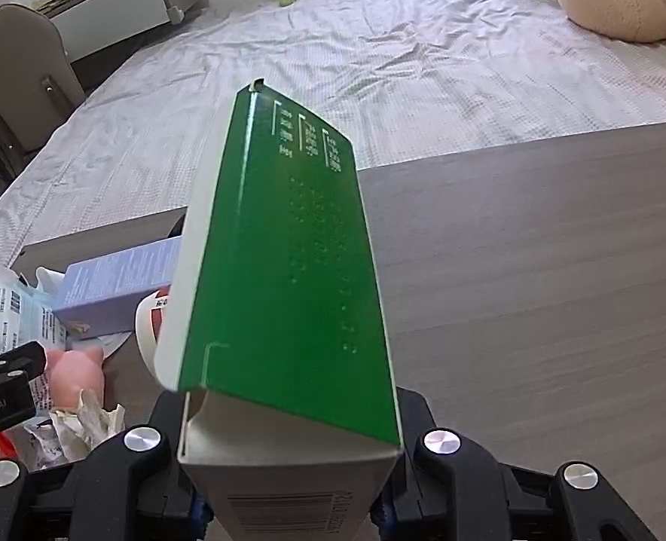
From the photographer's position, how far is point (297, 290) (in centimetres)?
7.1

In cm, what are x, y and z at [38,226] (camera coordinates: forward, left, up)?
(61.6, 45.7, 6.5)

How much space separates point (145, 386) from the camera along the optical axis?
0.241 meters

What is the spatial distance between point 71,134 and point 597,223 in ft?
3.316

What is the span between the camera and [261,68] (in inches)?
33.39

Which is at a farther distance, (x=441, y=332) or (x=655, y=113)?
(x=655, y=113)

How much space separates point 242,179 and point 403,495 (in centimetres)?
6.1

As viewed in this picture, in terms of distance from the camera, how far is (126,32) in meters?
1.227

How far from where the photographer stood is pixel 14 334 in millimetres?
215

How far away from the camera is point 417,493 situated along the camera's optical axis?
72mm

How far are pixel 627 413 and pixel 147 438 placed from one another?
0.190 metres

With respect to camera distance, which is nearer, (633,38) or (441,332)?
(441,332)

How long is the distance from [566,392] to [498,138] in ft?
1.247

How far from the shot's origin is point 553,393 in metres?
0.186

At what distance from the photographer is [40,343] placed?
0.700 feet

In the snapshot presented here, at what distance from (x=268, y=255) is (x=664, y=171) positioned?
31.6 centimetres

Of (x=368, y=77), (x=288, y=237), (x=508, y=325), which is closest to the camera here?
(x=288, y=237)

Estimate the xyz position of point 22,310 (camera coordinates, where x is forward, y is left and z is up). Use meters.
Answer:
(0.230, 0.183, -0.026)

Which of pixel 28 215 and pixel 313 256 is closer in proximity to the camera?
pixel 313 256

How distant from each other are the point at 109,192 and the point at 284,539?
2.107ft

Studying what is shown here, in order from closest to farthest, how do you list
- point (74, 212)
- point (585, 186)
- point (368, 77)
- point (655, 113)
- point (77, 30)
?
point (585, 186) → point (655, 113) → point (74, 212) → point (368, 77) → point (77, 30)

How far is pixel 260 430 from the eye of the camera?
0.062 m

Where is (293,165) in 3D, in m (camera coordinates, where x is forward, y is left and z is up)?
(0.088, 0.008, 0.020)
